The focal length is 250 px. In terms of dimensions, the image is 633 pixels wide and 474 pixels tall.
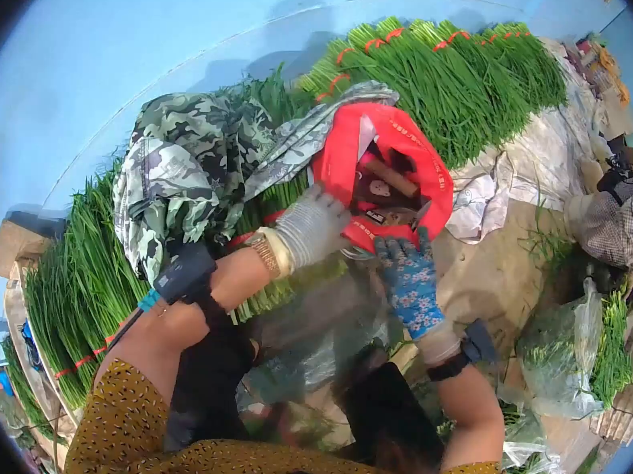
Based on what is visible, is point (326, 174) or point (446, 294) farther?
point (446, 294)

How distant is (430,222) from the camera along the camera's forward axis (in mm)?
350

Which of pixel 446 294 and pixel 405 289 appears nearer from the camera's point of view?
pixel 405 289

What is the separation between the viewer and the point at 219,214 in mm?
381

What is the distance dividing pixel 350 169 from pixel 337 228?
13.3 centimetres

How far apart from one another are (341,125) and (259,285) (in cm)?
30.0

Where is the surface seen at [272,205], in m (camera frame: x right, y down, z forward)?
(-0.077, -0.055, 0.427)

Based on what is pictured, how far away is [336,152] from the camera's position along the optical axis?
417 millimetres

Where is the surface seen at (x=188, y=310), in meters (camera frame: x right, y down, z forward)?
(-0.139, 0.079, 0.233)

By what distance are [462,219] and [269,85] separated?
2.253 ft

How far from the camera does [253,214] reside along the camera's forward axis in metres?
0.42

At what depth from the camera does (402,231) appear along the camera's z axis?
1.288ft

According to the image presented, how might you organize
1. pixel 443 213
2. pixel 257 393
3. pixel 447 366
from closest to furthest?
1. pixel 447 366
2. pixel 443 213
3. pixel 257 393

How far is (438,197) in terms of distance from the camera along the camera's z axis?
386 millimetres

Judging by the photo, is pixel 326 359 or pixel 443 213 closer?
pixel 443 213

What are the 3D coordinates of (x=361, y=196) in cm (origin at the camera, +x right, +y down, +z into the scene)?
(9.0, -8.1, 48.8)

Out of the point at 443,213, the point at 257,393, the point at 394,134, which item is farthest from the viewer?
the point at 257,393

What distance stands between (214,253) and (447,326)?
37.8cm

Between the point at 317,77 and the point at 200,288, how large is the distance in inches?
28.12

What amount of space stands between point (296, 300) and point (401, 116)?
547 millimetres

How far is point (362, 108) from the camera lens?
392 millimetres

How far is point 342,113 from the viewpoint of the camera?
0.40m

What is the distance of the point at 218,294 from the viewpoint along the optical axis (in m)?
0.26
